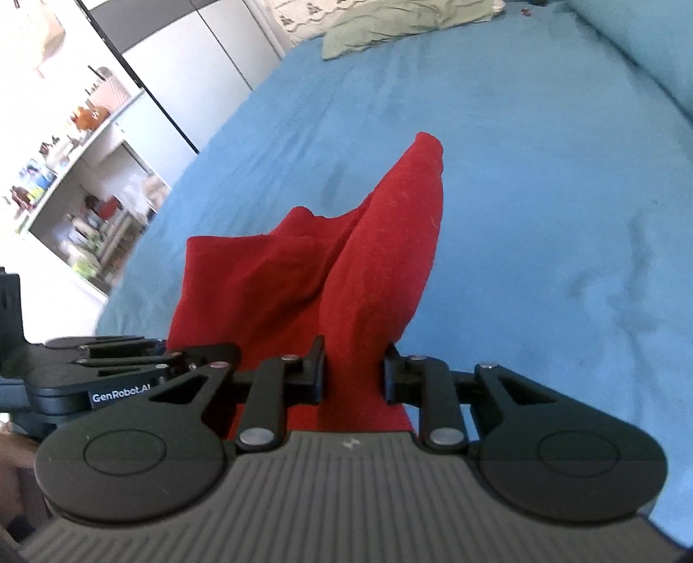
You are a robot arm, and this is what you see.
(1) Okay, the point at 140,274 versus the point at 357,331: which one's closer to the camera?
[A] the point at 357,331 [B] the point at 140,274
Solution: A
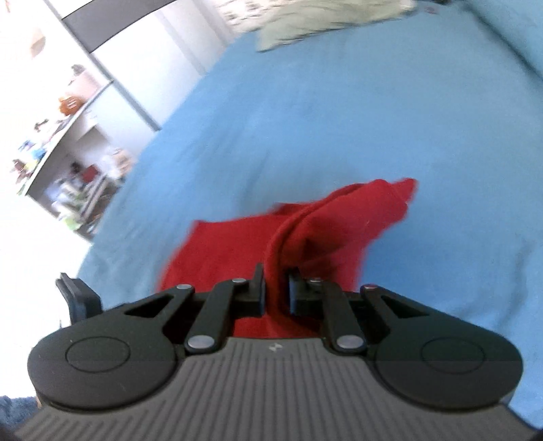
(2) Okay, the point at 428,68 versus the point at 216,58: which one's closer to the camera?
[A] the point at 428,68 [B] the point at 216,58
Solution: A
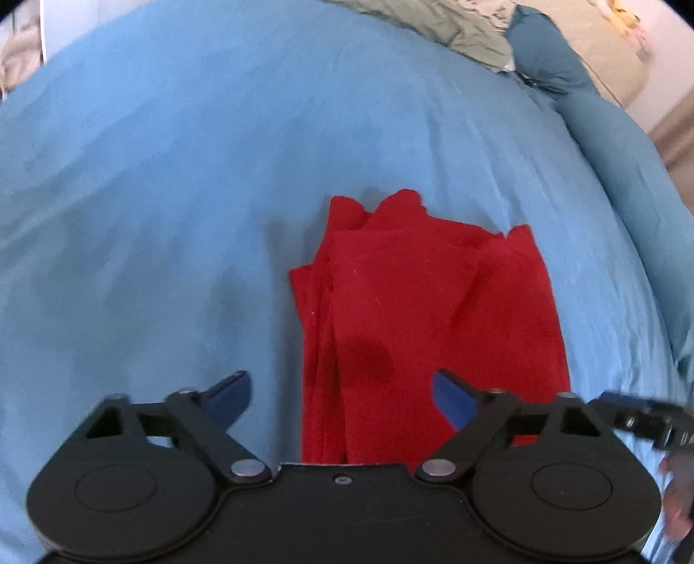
(3) Okay, the point at 230,306 versus the point at 261,467: which one's closer to the camera?
[A] the point at 261,467 [B] the point at 230,306
Solution: A
